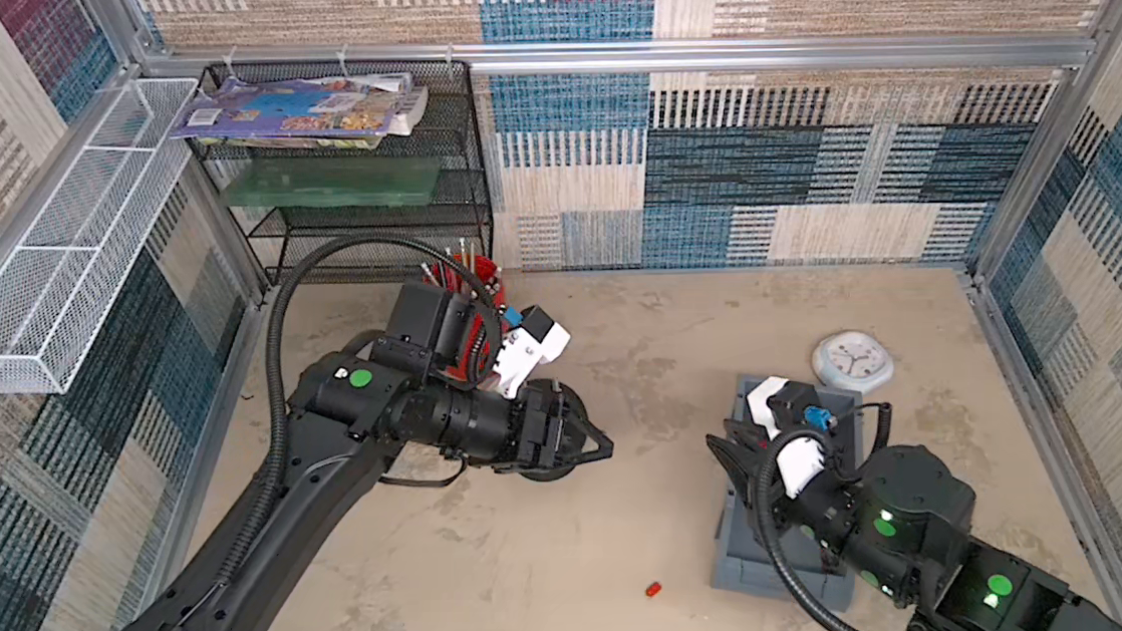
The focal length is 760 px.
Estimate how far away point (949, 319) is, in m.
1.17
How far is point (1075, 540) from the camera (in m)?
0.96
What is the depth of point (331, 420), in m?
0.51
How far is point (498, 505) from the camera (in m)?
0.98
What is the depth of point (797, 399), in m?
0.57
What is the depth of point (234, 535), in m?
0.46
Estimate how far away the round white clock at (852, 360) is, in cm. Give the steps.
Endpoints: (811, 356), (894, 365)
Real size ≈ 11.6 cm
Size in the image = √((894 − 811)² + (365 − 356)²) = 83 px
Distance = focal length × real size / size in the image = 760 × 11.6 / 83 = 106.2 cm
